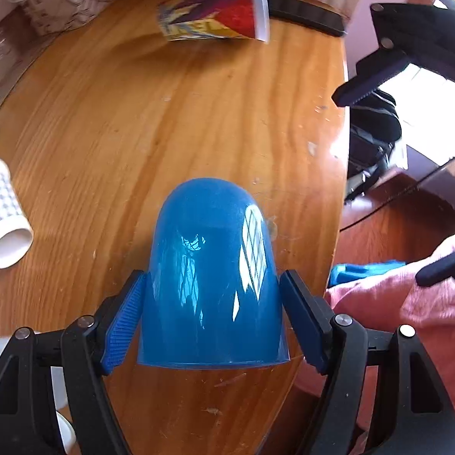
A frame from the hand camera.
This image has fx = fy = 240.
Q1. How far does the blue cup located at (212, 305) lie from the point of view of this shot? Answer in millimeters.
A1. Roughly 84 millimeters from the viewpoint.

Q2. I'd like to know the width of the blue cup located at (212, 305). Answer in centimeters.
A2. I'd say 5.9 centimeters.

